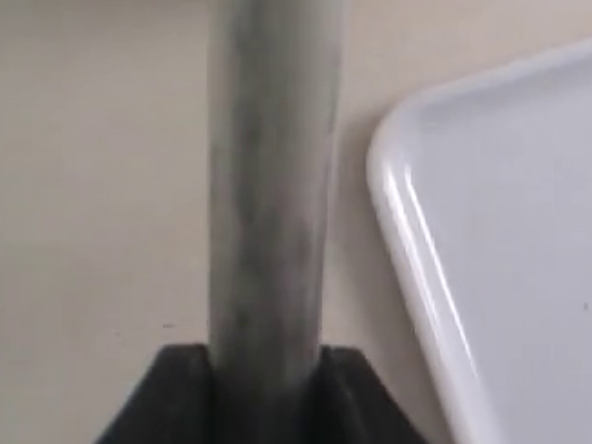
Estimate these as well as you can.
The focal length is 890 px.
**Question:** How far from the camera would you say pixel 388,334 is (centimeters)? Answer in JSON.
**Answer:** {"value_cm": 32.1}

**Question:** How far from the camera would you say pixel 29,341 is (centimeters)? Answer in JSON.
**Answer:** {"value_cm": 30.3}

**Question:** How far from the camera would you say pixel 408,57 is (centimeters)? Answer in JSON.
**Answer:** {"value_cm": 33.5}

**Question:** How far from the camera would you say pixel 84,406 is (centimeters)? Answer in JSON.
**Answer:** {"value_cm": 30.3}

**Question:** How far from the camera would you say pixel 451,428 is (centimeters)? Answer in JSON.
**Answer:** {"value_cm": 31.8}

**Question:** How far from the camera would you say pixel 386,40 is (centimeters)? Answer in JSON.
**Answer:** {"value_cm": 33.5}

